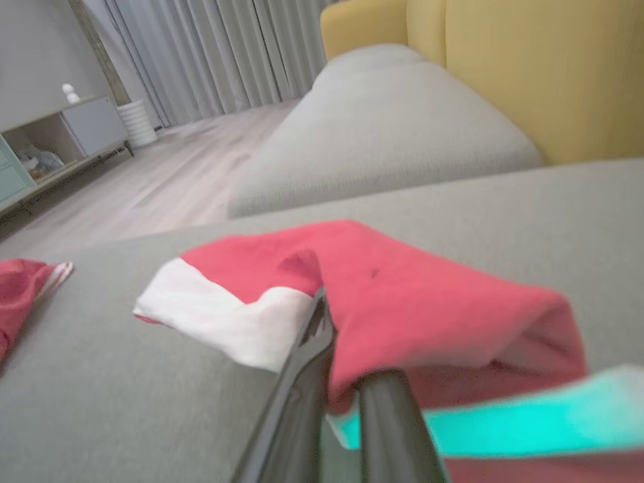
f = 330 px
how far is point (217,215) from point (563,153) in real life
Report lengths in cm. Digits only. 120.8
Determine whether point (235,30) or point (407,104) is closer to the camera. point (407,104)
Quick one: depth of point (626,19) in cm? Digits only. 37.9
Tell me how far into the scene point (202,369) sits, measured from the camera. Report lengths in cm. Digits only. 20.7
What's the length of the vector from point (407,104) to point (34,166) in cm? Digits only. 246.2
